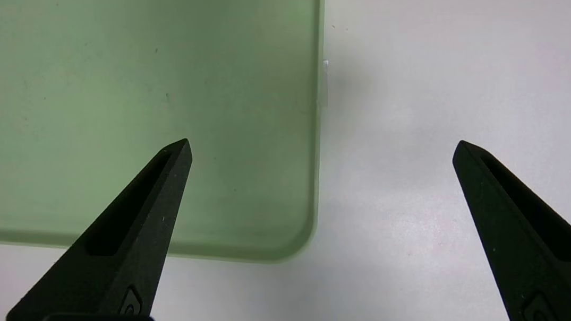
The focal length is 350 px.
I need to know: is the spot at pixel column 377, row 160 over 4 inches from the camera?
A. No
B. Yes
B
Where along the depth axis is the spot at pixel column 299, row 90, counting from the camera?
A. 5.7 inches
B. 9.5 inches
B
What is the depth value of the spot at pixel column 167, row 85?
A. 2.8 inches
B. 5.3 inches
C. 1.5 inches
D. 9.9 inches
D
